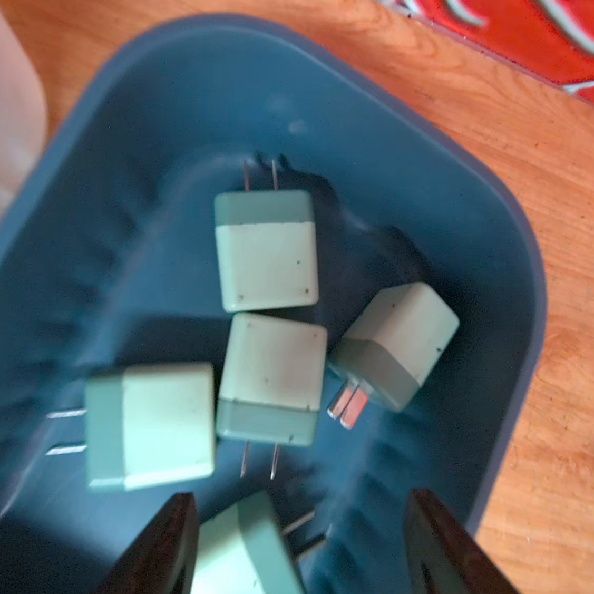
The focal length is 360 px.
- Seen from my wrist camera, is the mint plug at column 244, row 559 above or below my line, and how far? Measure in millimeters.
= down 52
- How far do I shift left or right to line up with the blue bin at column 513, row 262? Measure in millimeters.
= right 78
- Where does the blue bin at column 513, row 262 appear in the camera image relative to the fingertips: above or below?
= above
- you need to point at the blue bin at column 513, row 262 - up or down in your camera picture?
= up
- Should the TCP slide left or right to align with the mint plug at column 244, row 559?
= left
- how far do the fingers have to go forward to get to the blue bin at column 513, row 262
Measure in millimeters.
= 64
